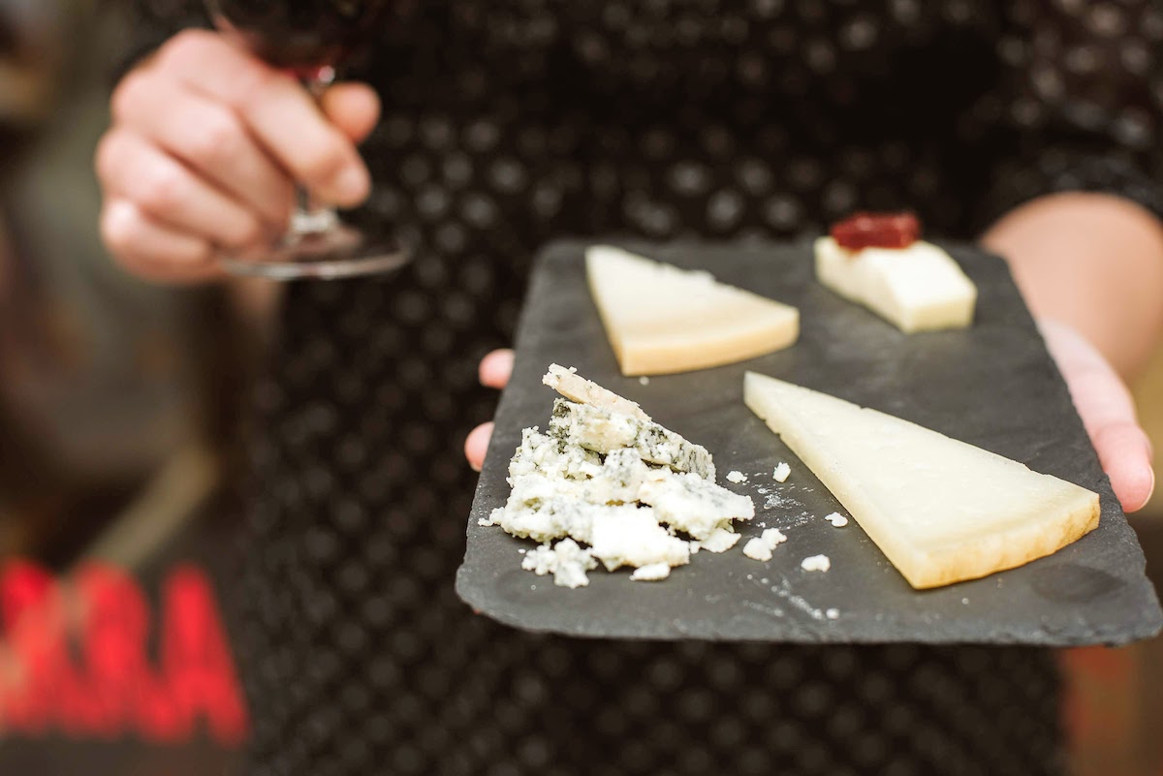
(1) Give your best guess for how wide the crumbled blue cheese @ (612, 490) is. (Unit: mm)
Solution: That'd be about 74 millimeters.
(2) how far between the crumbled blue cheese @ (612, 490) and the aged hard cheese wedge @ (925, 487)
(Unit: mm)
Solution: ~95 millimeters
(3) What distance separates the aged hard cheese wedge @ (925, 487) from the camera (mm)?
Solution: 457 millimeters, roughly.
